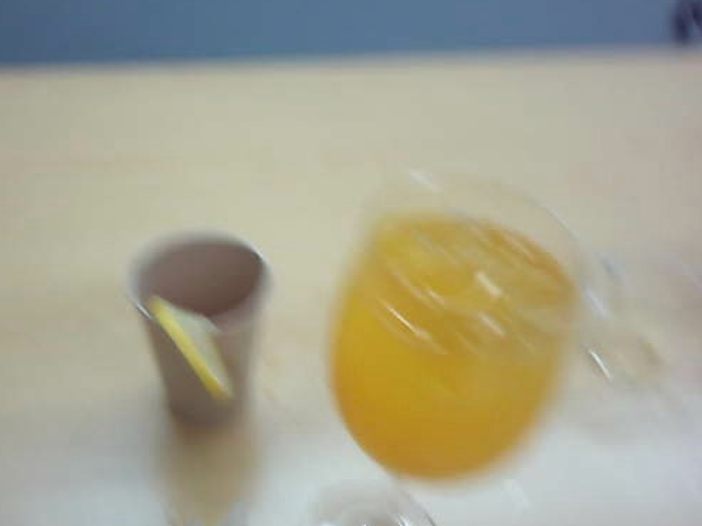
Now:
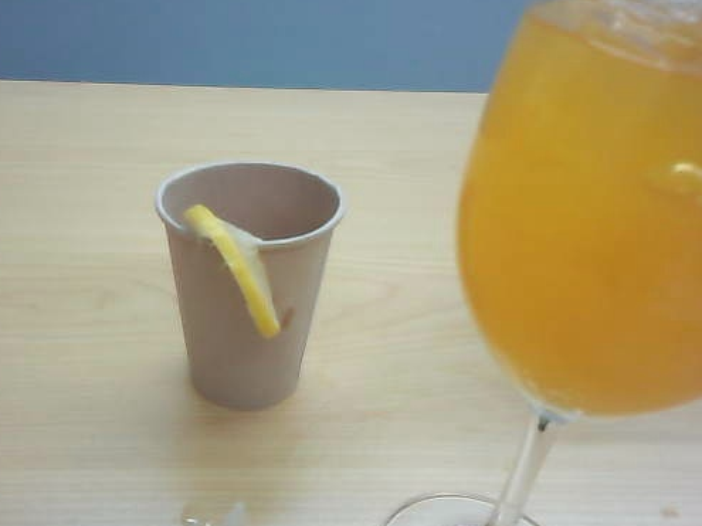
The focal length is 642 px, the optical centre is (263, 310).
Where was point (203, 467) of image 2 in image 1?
[178, 476]
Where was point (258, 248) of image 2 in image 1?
[208, 334]
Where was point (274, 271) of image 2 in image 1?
[221, 344]
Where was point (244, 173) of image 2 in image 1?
[195, 245]
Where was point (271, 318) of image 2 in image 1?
[220, 388]
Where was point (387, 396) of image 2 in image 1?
[316, 404]
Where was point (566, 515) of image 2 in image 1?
[440, 494]
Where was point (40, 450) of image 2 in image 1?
[53, 471]
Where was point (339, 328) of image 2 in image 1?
[280, 343]
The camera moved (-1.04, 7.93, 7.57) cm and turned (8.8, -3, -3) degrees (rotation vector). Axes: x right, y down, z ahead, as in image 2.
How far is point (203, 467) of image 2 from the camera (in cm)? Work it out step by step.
Same point in image 1: (178, 476)
Lens distortion: small
With the camera's turn undone = (178, 476) rotated by (-8.8, 3, 3) degrees = (197, 581)
Parallax in y = 581 - 467 = 114 px
Pixels from centre = 581 - 310 = 271 px
Depth = (focal length × move down - pixels from centre × move ahead) / parallax = (642 × 7.93 - 271 × 7.57) / 114 = (5091.06 - 2051.47) / 114 = 3039.59 / 114 = 26.7 cm
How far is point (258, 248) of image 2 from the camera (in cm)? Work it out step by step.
Same point in image 1: (208, 334)
Lens distortion: small
With the camera's turn undone = (208, 334) rotated by (-8.8, 3, 3) degrees = (237, 432)
Parallax in y = 432 - 248 = 184 px
Pixels from centre = 432 - 310 = 122 px
Depth = (focal length × move down - pixels from centre × move ahead) / parallax = (642 × 7.93 - 122 × 7.57) / 184 = (5091.06 - 923.54) / 184 = 4167.52 / 184 = 22.6 cm
